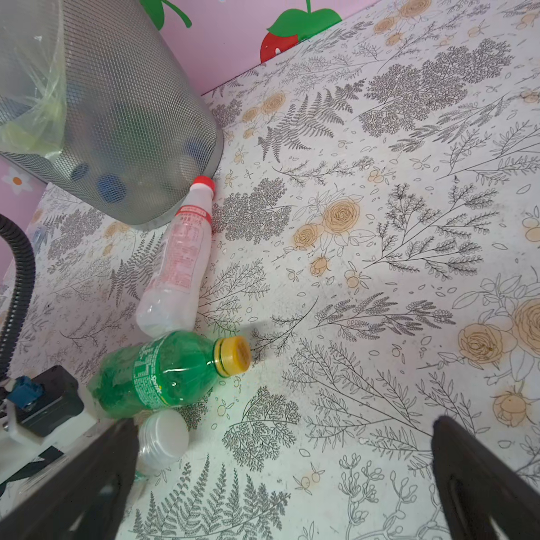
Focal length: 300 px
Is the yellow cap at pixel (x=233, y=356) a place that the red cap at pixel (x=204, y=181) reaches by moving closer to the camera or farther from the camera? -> closer
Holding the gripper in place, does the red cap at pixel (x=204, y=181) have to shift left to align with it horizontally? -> no
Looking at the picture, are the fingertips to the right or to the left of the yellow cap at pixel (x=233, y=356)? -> right
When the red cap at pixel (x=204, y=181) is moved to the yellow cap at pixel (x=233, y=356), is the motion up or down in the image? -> down
